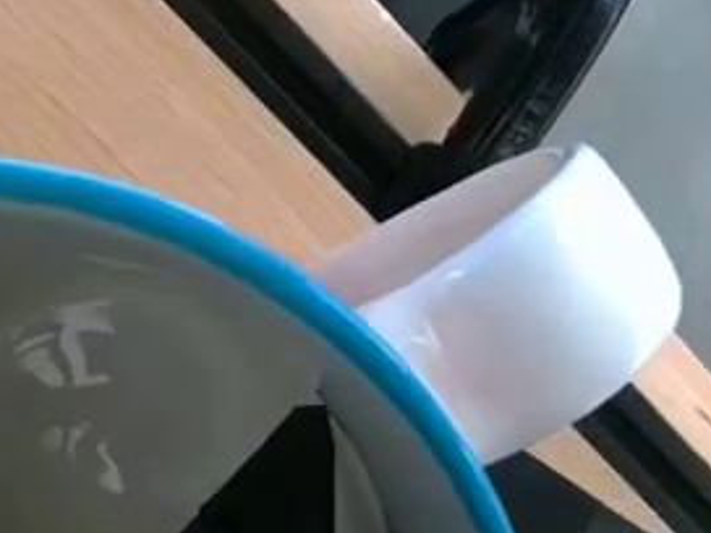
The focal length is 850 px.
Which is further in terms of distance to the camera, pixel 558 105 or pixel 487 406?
pixel 558 105

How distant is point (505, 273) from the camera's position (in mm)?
81

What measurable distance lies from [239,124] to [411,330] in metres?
0.094

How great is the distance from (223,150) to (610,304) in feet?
0.320

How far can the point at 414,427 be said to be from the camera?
2.56 inches

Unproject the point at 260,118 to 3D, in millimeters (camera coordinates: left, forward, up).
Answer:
(19, 163, 28)

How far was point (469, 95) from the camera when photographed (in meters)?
0.209

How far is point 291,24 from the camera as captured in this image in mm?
190

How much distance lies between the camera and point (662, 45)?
116.3 centimetres

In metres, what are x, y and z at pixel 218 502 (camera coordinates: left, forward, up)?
(0.012, 0.075, -0.021)

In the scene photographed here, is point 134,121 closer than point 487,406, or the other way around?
point 487,406

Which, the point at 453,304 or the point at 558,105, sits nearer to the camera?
the point at 453,304

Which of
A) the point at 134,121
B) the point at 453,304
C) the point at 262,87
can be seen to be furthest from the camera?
the point at 262,87

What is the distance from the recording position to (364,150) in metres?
0.190

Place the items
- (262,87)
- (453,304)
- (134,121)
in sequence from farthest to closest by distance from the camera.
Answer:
1. (262,87)
2. (134,121)
3. (453,304)

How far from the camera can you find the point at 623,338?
0.081 m

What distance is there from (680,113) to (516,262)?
46.66 inches

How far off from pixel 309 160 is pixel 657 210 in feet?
3.543

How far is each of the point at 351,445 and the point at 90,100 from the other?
0.313 feet

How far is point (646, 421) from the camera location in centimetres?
21.4

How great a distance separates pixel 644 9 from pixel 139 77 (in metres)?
1.125

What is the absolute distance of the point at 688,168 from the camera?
117.5 cm

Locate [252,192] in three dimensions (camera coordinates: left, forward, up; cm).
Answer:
(2.0, 16.3, 1.4)
